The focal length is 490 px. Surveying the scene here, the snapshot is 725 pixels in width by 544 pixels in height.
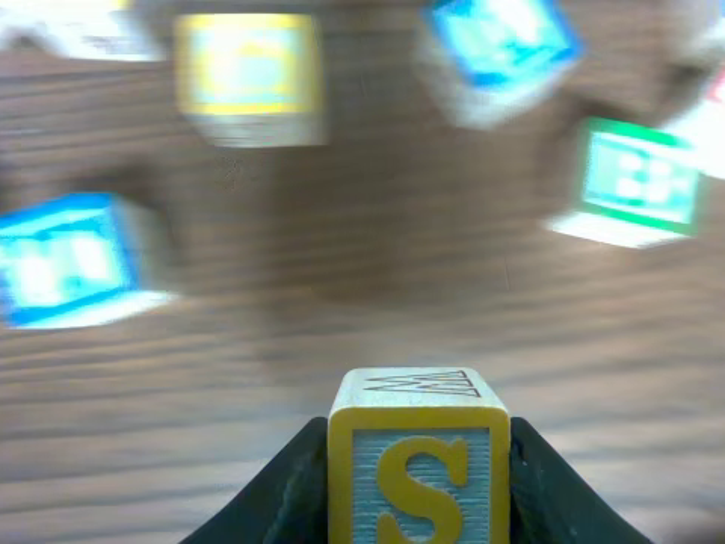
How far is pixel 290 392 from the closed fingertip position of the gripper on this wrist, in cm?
7.7

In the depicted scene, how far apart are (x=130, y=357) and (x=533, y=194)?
0.146 meters

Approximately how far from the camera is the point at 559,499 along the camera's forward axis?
61mm

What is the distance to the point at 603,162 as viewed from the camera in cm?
13.8

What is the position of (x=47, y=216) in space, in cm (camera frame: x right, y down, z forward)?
(-8.3, -1.5, 13.8)

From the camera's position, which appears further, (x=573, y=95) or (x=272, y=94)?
(x=573, y=95)

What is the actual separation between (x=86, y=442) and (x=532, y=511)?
0.487 feet

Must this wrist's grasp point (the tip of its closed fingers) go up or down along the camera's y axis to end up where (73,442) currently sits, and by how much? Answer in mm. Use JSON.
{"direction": "down", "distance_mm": 20}

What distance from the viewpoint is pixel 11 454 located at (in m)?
0.164

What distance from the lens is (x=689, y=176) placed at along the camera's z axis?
138 mm

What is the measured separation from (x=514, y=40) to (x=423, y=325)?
0.307 feet

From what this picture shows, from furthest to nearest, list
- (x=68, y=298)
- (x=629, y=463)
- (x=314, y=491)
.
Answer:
(x=629, y=463), (x=68, y=298), (x=314, y=491)

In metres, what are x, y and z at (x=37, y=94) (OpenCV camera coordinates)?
(-0.107, -0.059, 0.172)

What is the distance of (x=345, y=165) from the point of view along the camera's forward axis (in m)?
0.170

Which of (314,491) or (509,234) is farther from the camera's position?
(509,234)

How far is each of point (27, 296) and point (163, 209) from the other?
0.047m

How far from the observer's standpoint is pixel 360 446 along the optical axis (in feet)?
0.253

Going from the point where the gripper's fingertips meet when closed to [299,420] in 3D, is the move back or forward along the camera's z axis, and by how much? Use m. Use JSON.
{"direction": "forward", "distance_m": 0.069}

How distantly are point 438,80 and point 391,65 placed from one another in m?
0.017

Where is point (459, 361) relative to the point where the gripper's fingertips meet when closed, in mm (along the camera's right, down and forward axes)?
(25, -3, 70)

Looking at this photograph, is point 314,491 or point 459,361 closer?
point 314,491

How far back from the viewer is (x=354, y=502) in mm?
77

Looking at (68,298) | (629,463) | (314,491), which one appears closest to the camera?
(314,491)

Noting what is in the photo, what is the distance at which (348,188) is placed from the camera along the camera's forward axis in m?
0.169

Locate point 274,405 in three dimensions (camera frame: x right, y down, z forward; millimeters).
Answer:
(-28, 44, 164)

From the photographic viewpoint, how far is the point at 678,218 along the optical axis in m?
0.137

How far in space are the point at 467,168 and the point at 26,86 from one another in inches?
5.88
